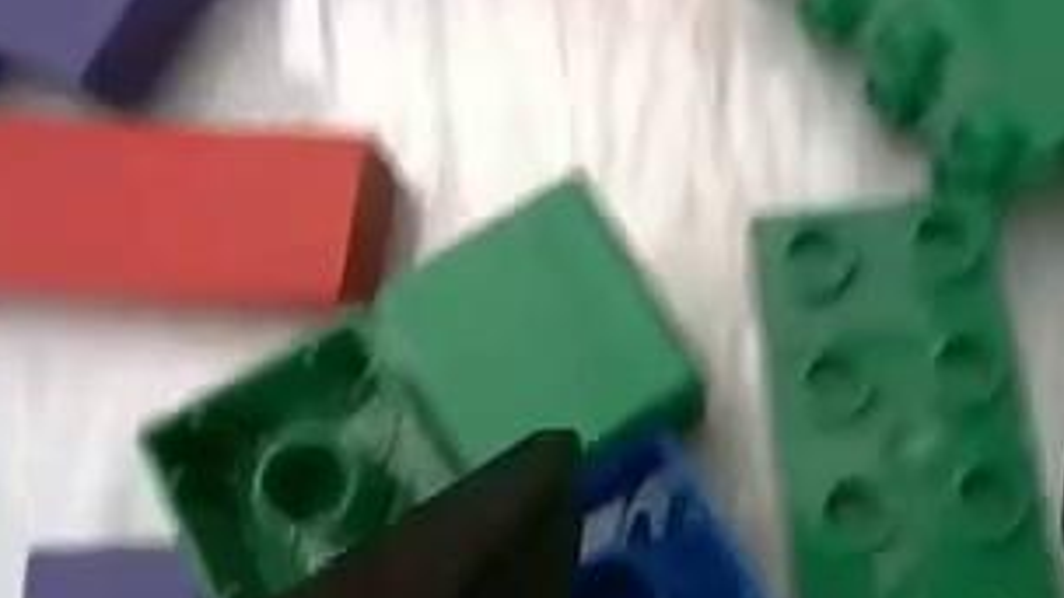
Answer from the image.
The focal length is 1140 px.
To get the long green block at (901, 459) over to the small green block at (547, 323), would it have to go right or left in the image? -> Left.
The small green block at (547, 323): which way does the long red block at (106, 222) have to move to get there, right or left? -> Right.
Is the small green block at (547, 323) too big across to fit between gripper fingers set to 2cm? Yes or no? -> Yes.
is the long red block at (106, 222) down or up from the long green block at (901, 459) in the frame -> Up.
